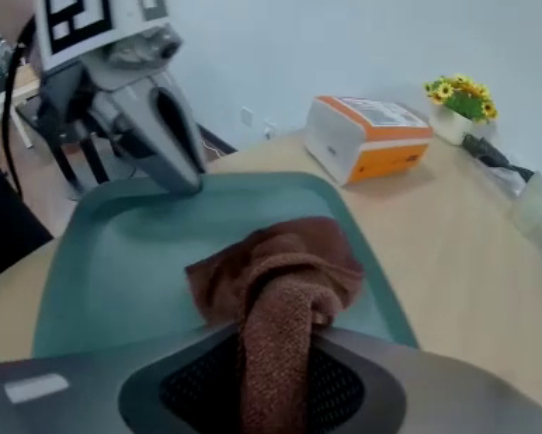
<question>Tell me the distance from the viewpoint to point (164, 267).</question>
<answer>5.7 in</answer>
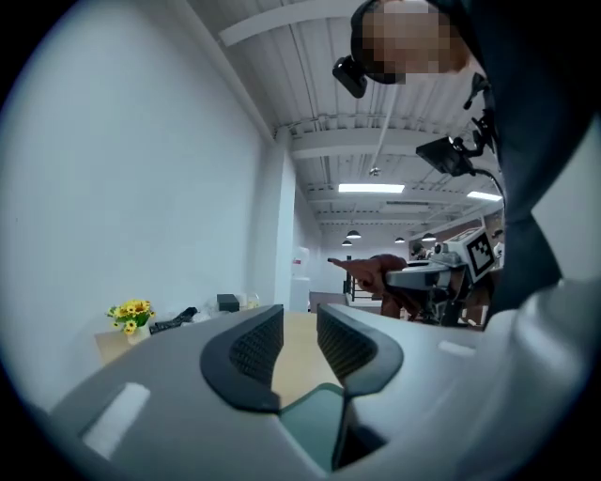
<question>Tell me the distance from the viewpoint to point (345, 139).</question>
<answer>67.0 in</answer>
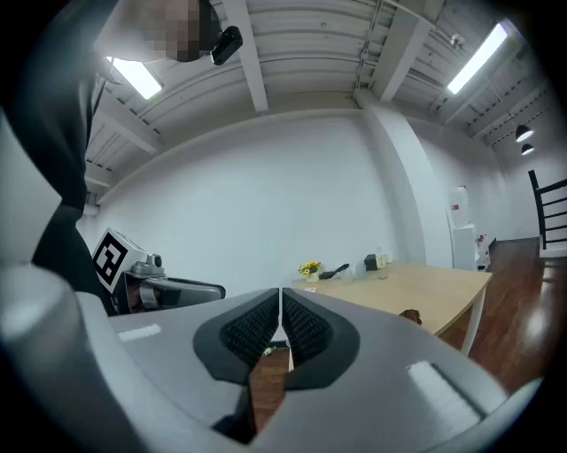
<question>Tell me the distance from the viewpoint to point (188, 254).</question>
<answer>51.4 in</answer>
